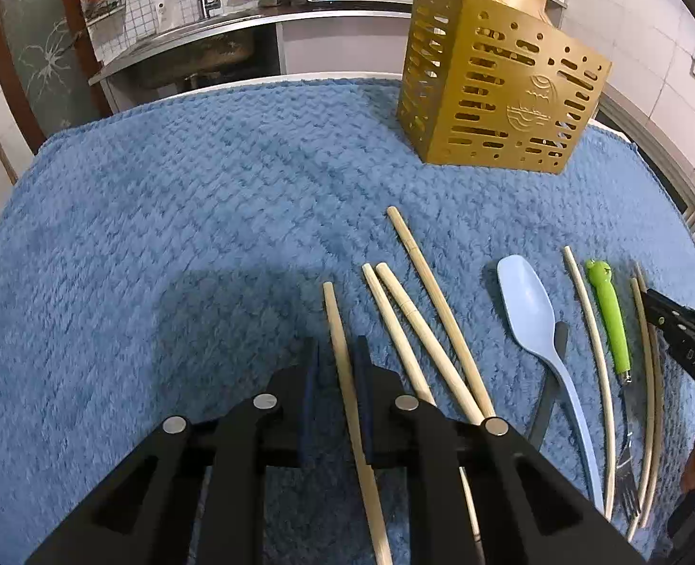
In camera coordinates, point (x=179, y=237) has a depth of 0.155 metres.
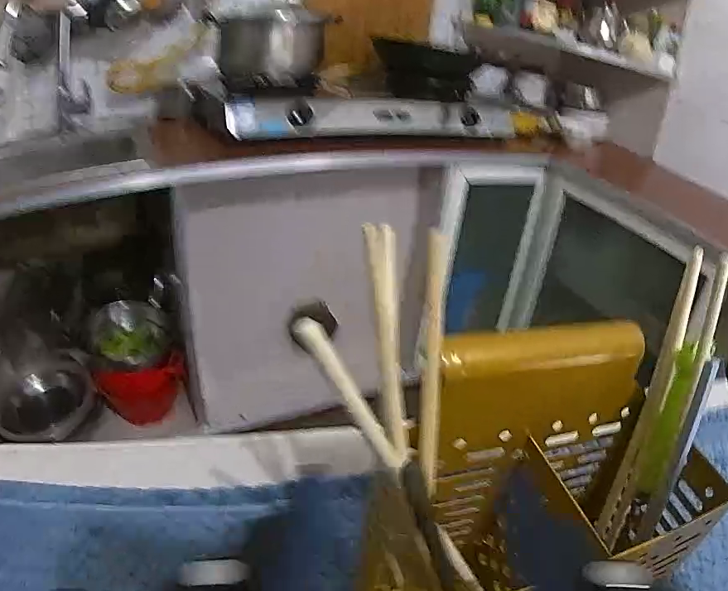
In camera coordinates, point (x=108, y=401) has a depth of 1.108 metres.
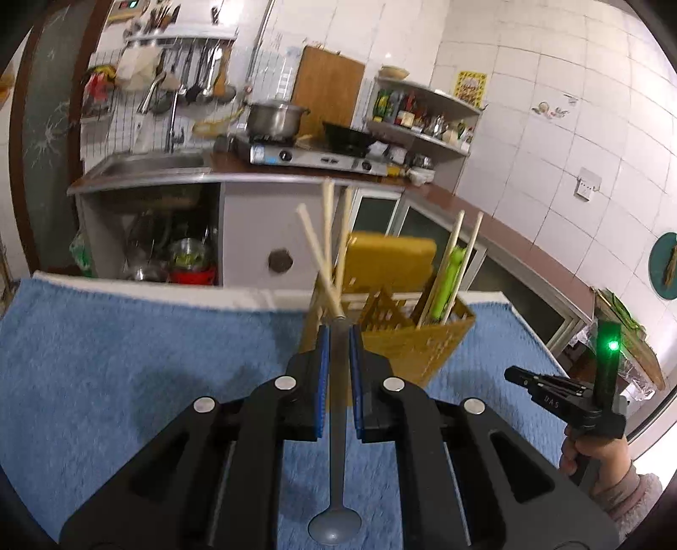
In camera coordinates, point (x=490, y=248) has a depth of 0.954 metres.
